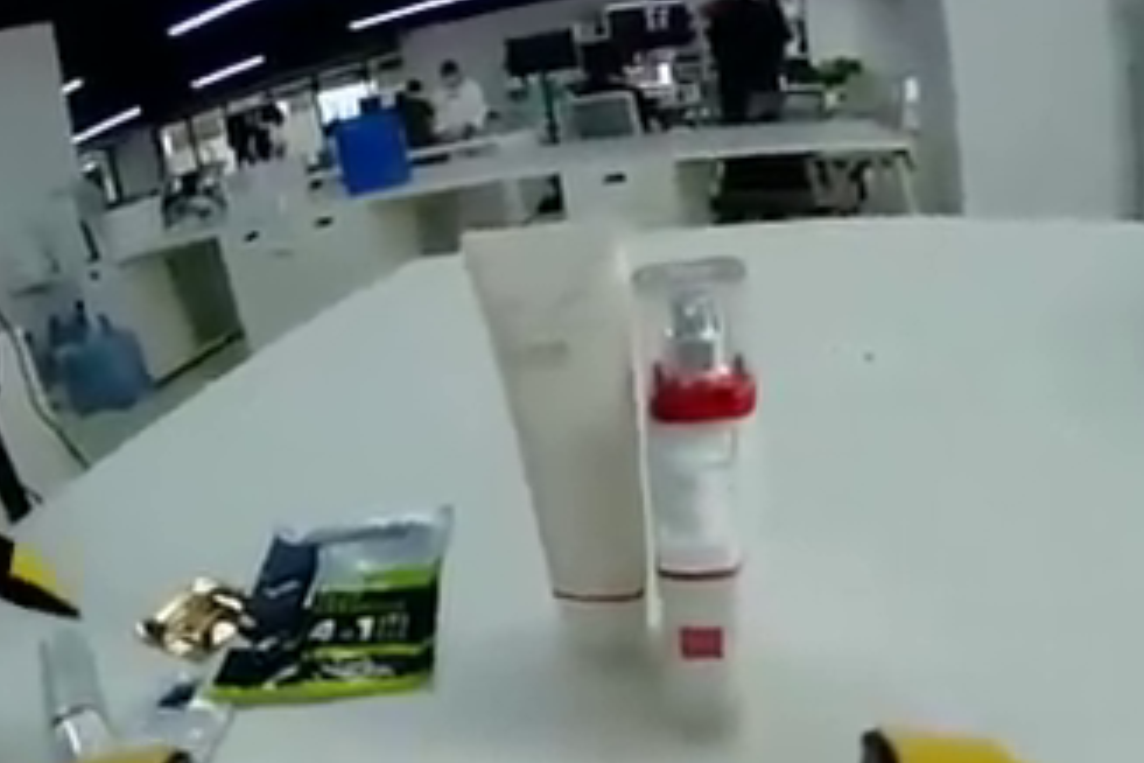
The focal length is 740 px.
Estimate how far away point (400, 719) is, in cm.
29.8
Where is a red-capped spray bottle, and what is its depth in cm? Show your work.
Location: (697, 404)
Edges: (650, 488), (744, 482)
Apparent size = √((744 − 650)² + (488 − 482)²) = 94 px
Real size ≈ 3.0 cm
Distance from the camera = focal length × real size / apparent size = 740 × 3.0 / 94 = 23.6 cm
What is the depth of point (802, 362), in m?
0.56
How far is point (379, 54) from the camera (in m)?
5.13
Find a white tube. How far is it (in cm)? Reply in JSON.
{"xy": [551, 281], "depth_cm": 25.3}
